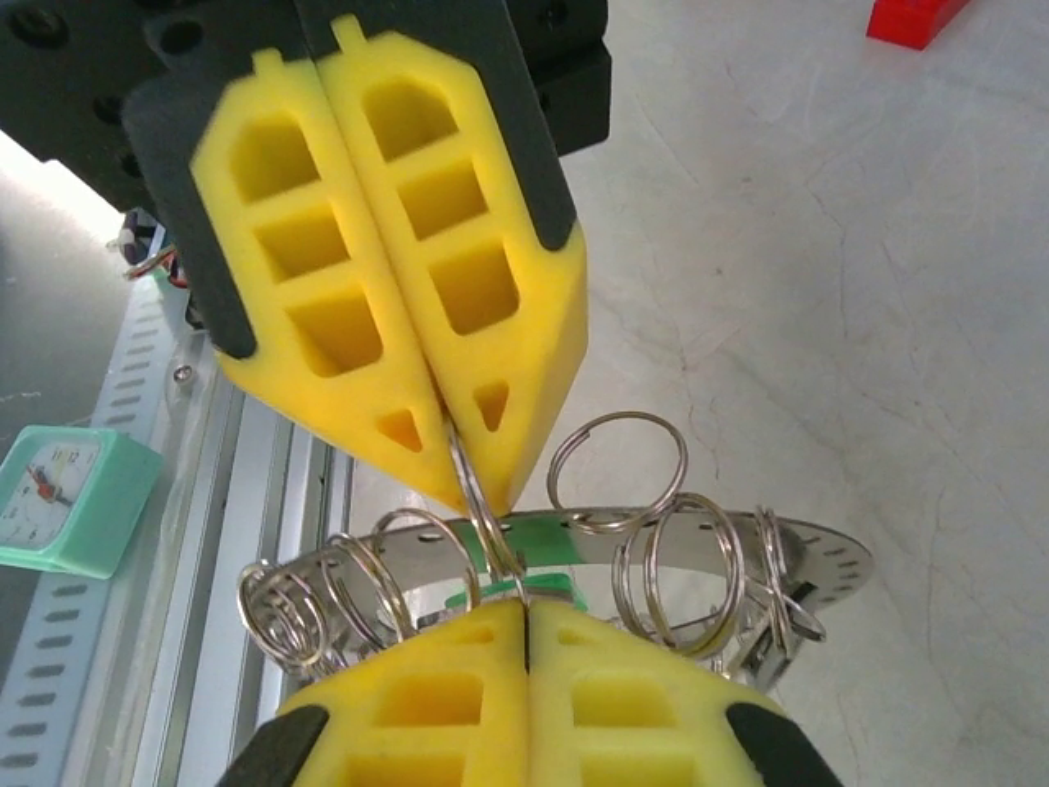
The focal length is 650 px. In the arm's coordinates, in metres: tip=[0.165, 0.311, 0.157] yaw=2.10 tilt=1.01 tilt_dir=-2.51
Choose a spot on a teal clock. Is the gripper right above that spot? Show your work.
Teal clock: at (74, 484)
Where the gripper would land: (600, 722)
Gap right in the image ≈ -0.221 m
Gap up in the image ≈ 0.094 m
Image right, in the arm's axes = (cos(yaw), sin(yaw)) = (cos(2.10), sin(2.10)) = (-0.505, 0.863)
Image up, in the arm's axes = (-sin(yaw), cos(yaw)) = (-0.863, -0.505)
Move = gap right · image right + gap up · image up = -0.221 · (-0.505, 0.863) + 0.094 · (-0.863, -0.505) = (0.030, -0.238) m
Goal = tip + move = (0.165, 0.311) + (0.030, -0.238) = (0.195, 0.073) m
Distance to move = √(0.030² + (-0.238)²) = 0.240 m
Lined up (within 0.02 m)? 0.240 ≥ 0.02, so no
